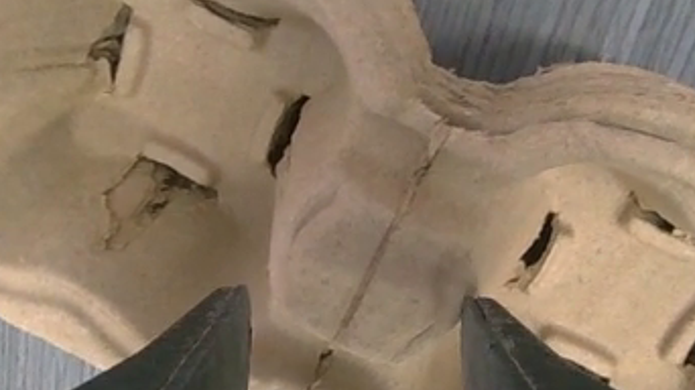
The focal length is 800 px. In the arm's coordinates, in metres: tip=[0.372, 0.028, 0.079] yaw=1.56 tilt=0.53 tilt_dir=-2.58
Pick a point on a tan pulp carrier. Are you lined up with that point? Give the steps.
Tan pulp carrier: pixel (383, 187)
Where the gripper would land: (355, 317)
Error right in the picture ≈ 0.004 m
Error up in the picture ≈ 0.025 m
Picture right, in the arm's axes = (cos(yaw), sin(yaw)) = (cos(1.56), sin(1.56)) = (0.011, 1.000)
Picture up, in the arm's axes = (-sin(yaw), cos(yaw)) = (-1.000, 0.011)
Move = error right × picture right + error up × picture up = 0.004 × (0.011, 1.000) + 0.025 × (-1.000, 0.011) = (-0.025, 0.004) m
Target = tip + move = (0.372, 0.028) + (-0.025, 0.004) = (0.347, 0.032) m
Length of the move = √((-0.025)² + 0.004²) = 0.025 m
Lined up (within 0.02 m)? 0.025 ≥ 0.02, so no
